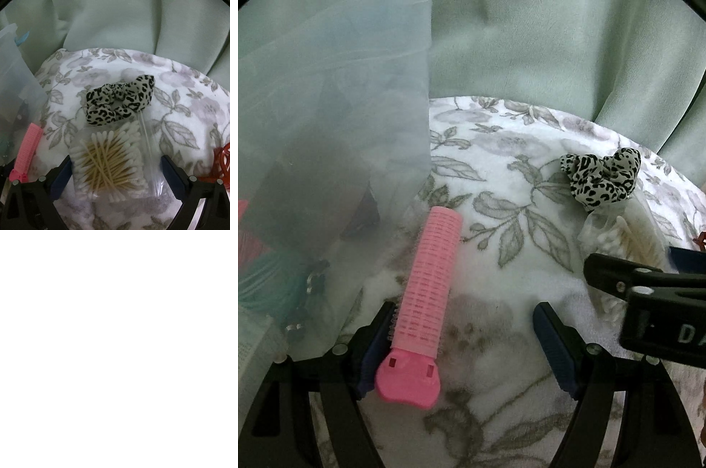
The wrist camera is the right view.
The pink hair roller clip located at (427, 288) is at a depth of 10.1 cm.
Relative to the camera, point (394, 361) sits at a depth of 7.8 cm.
Measured from the camera, point (406, 70) is 8.7 cm away.
Comparing point (608, 272) and point (506, 102), the more distant object is point (506, 102).
The picture puts point (474, 353) at a depth of 10.2 cm.
